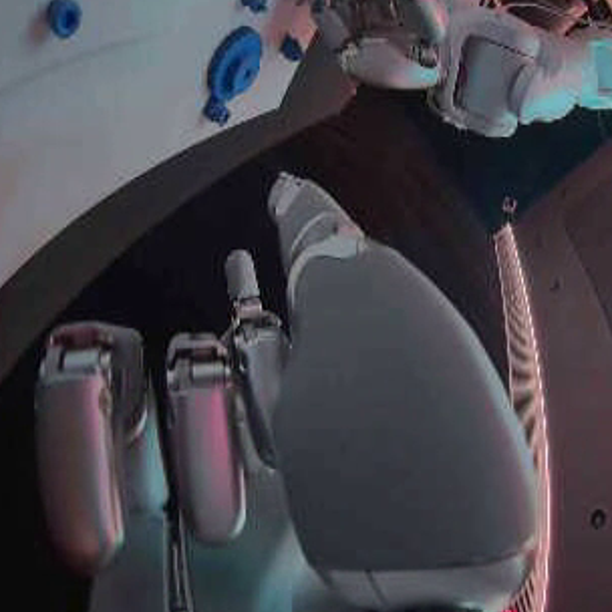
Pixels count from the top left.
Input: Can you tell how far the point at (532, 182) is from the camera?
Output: Roughly 77.6 inches.
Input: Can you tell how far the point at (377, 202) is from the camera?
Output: Roughly 55.1 inches.
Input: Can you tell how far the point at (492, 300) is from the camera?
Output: Roughly 68.9 inches.
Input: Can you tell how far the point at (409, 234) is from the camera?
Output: Roughly 57.1 inches.
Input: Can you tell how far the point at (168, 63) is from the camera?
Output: Roughly 6.0 inches.
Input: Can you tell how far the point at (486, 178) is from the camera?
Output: Roughly 84.7 inches.
